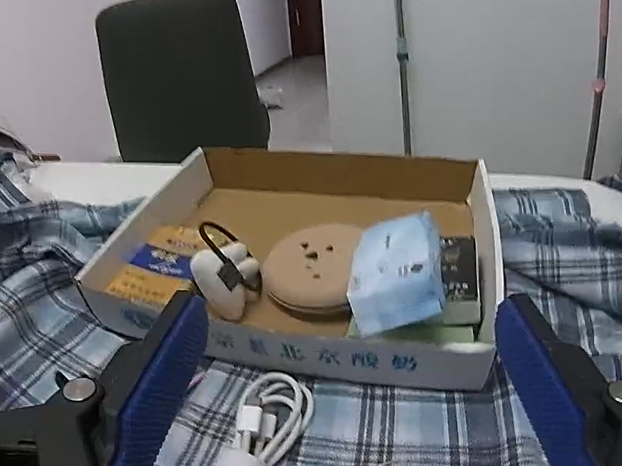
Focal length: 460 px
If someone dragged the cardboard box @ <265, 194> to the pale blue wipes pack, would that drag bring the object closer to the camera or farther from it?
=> Closer
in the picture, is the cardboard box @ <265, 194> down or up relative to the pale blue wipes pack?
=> Up
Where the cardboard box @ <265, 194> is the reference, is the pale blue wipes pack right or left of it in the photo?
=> Right
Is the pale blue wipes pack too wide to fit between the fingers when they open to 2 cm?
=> Yes
